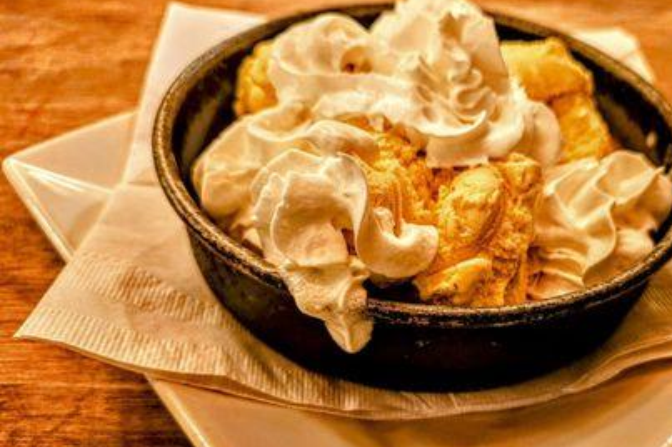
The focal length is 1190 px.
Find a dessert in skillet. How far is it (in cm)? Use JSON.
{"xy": [426, 164], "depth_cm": 33.7}
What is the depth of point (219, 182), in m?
0.34
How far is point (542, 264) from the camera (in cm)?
34.6
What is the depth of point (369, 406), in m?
0.32
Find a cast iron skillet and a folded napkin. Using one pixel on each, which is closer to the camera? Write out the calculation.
Cast iron skillet: pixel (399, 321), depth: about 29.2 cm
Folded napkin: pixel (217, 352), depth: about 32.4 cm
Depths: 29.2 < 32.4
Closer to the camera: cast iron skillet
